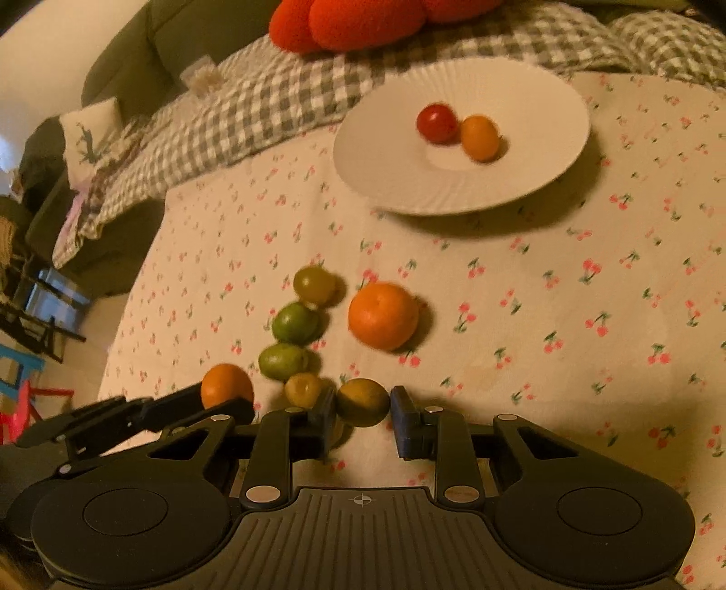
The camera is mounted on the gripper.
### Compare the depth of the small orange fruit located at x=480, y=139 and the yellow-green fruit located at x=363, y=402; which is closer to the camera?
The yellow-green fruit, I think.

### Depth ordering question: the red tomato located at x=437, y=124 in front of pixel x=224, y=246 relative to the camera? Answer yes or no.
Yes

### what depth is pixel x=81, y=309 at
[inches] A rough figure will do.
54 in.

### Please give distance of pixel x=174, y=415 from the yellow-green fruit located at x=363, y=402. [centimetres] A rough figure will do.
12 cm or so.

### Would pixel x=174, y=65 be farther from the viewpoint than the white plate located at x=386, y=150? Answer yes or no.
Yes

